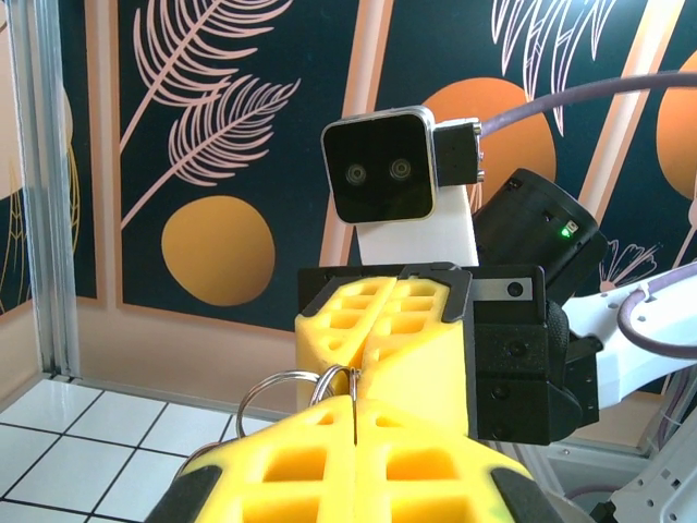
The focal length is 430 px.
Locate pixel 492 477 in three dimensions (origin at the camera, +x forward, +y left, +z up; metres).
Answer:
(0.061, -0.021, -0.031)

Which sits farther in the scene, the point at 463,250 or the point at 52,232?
the point at 52,232

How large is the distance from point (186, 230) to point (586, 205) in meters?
0.588

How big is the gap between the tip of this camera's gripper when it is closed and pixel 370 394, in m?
0.008

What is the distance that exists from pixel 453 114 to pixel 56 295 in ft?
2.164

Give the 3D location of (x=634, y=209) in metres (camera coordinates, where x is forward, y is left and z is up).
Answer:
(0.610, -0.411, 0.077)

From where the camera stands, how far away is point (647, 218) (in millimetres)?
613

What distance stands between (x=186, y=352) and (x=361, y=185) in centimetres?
64.1

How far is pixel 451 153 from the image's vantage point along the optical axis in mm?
167

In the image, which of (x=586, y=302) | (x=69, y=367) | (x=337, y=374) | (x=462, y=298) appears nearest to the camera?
(x=337, y=374)

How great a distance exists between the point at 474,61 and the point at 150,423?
66.5 cm

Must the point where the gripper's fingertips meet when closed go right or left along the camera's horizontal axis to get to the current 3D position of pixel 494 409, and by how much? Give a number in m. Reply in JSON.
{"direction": "right", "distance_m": 0.055}

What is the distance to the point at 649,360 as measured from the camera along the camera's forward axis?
10.78 inches

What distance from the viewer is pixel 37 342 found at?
685mm

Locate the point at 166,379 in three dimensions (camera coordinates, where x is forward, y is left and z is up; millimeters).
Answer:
(745, 313, -201)

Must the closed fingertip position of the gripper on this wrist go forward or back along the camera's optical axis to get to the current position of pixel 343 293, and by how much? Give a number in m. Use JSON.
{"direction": "forward", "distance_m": 0.056}

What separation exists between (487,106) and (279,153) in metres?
0.290

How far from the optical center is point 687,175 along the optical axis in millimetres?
590

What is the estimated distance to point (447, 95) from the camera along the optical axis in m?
0.570

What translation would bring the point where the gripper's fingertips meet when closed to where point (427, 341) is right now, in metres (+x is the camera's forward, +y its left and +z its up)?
(0.017, -0.019, 0.014)

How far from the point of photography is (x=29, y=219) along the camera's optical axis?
0.620 m

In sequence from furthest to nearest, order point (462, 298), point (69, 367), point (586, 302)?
1. point (69, 367)
2. point (586, 302)
3. point (462, 298)

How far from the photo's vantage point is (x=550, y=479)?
63.6cm

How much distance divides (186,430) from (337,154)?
1.873 feet

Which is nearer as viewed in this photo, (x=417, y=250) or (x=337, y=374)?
(x=337, y=374)

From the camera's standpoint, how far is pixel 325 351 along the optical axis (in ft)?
0.370

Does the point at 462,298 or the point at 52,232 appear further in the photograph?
the point at 52,232
